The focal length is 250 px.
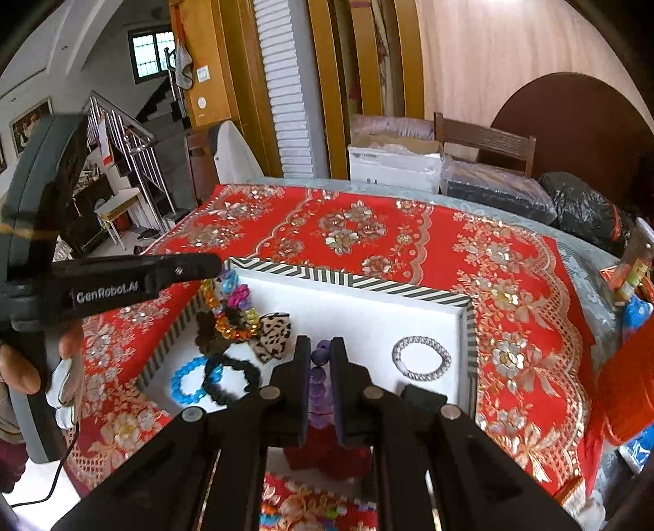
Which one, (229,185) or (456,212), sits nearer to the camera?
(456,212)

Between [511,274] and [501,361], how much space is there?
6.64 inches

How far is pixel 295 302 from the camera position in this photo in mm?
318

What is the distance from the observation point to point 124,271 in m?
0.082

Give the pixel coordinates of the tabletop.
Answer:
(287, 181)

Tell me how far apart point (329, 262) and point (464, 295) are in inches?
7.91

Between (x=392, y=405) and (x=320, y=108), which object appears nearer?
(x=392, y=405)

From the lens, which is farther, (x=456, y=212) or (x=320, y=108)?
(x=320, y=108)

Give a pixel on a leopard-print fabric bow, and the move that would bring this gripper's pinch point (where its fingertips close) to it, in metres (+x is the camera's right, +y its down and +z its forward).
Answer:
[273,331], offset (-0.045, 0.018, 0.128)

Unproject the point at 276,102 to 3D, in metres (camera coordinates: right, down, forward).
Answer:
(-0.182, -0.832, 0.950)

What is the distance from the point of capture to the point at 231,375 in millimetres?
251

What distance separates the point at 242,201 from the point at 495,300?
578mm

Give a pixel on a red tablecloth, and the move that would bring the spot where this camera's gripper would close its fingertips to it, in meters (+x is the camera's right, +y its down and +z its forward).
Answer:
(409, 246), offset (0.152, -0.091, 0.256)

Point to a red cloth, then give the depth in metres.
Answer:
(511, 286), 0.291 metres

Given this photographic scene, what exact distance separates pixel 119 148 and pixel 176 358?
3023 millimetres

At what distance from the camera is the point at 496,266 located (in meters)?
0.324

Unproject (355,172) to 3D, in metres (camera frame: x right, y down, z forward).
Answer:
(0.111, -0.302, 0.652)

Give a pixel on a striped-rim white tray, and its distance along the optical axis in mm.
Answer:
[347,282], 302 mm

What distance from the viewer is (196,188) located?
127.5 cm

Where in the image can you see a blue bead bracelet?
(189, 380)

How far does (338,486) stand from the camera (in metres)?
0.152

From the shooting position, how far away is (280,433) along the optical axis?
6.7 cm

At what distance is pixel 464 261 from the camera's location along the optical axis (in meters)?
0.343
